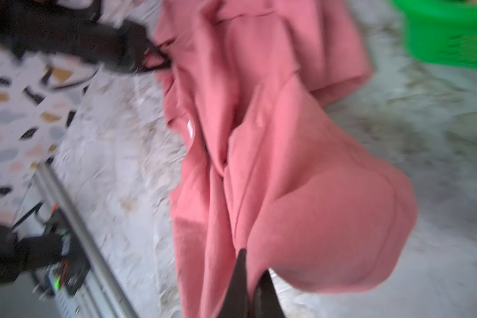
**Question:** How far must the fingertips go to be at the basket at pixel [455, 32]? Reply in plain English.
**Answer:** The basket sits 8.5 inches from the gripper's fingertips.

**Question:** I need to center on the cloth at pixel [233, 76]. Shift left or right? Reply in plain English.
**Answer:** With respect to the fingers, the cloth at pixel [233, 76] is located on the left.

**Question:** Compute the depth of the cloth at pixel [233, 76] in camera coordinates. Reply in plain English.
**Answer:** The estimated depth of the cloth at pixel [233, 76] from the camera is 10.5 inches.

**Question:** Please report the up or down distance, in the wrist camera image, between the gripper's pointing line and the cloth at pixel [233, 76]. Reply in plain English.
**Answer:** In the wrist camera image, the vertical offset of the cloth at pixel [233, 76] from the gripper's pointing line is 2.3 inches up.

